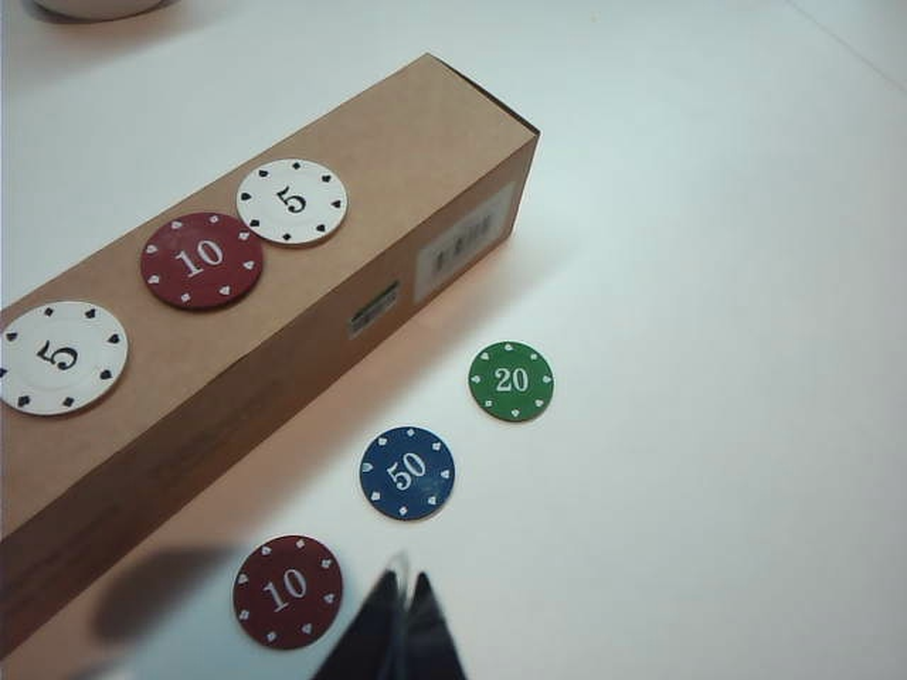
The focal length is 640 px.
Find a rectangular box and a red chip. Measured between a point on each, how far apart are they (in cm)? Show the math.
Rectangular box: at (430, 155), depth ≈ 25.3 cm
Red chip: at (288, 587), depth ≈ 23.4 cm
Offset across the image ≈ 17.0 cm
Depth offset = 25.3 - 23.4 = 1.9 cm
Straight-line distance = √(offset across the image² + depth offset²) = √(17.0² + 1.9²) = 17.1 cm
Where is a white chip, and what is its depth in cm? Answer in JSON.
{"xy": [64, 347], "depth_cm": 19.5}
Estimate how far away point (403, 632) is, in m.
0.088
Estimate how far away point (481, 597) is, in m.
0.243
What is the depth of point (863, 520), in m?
0.279
